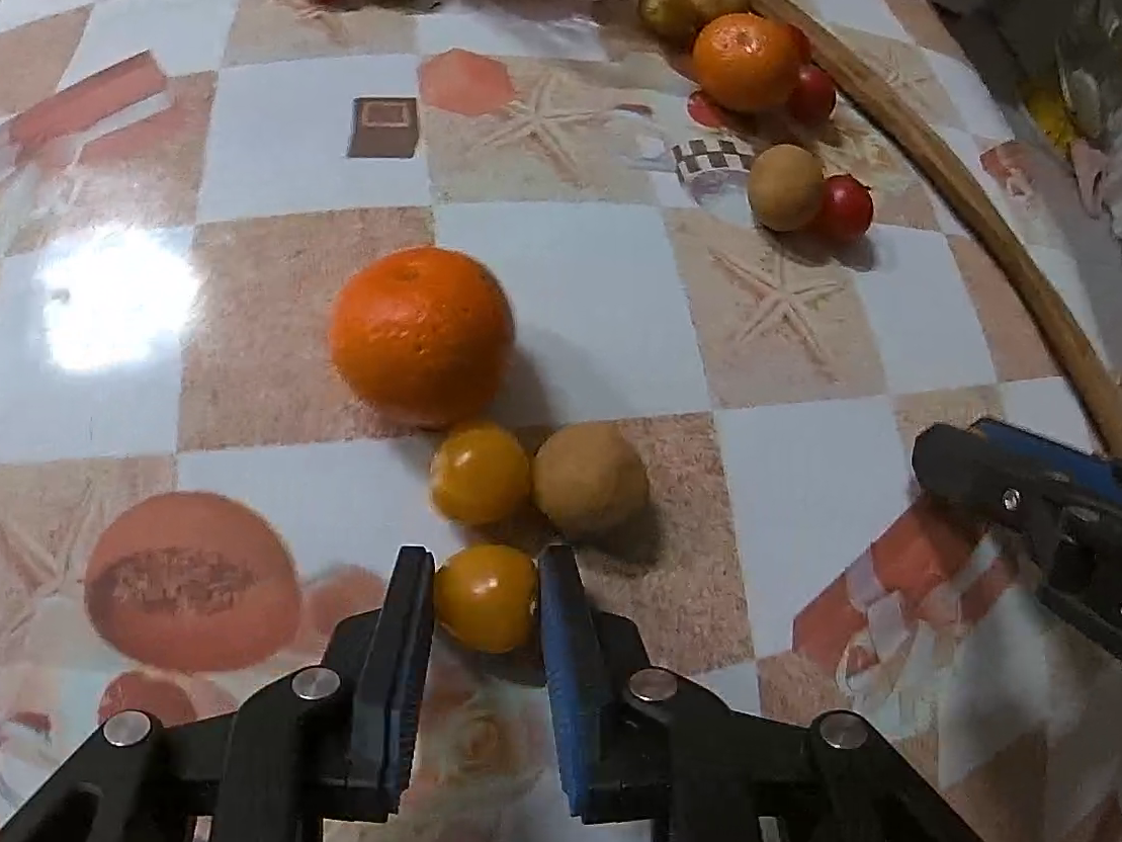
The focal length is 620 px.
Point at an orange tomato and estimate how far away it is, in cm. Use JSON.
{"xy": [489, 582], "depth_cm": 11.4}
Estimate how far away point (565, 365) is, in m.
0.15
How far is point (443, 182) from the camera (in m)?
0.17
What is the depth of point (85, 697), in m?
0.11
